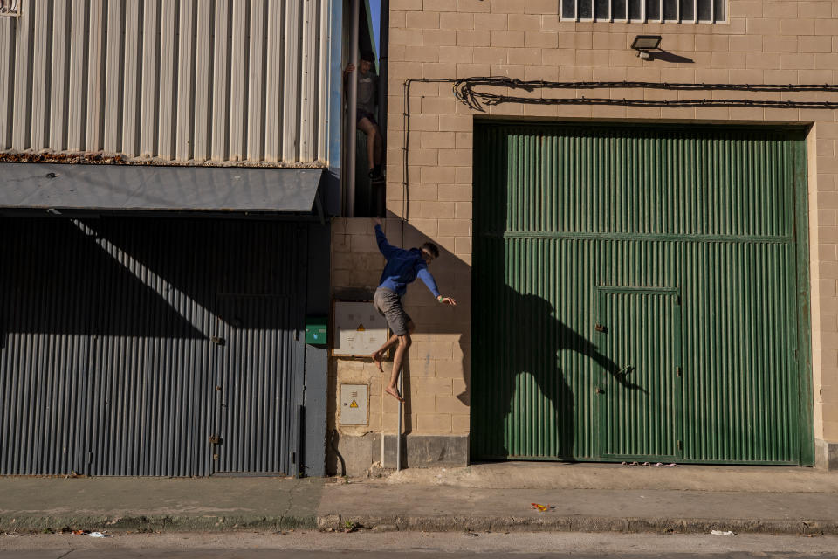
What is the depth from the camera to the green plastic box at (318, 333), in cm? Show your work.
Edge pixels: (316, 316), (316, 346)
Actual size across the line of sight: about 35.9 cm
Size in the image = 346 - 316 = 30 px
Focal length: about 700 px
Distance = focal length * actual size / size in the image = 700 * 35.9 / 30 = 837.7 cm
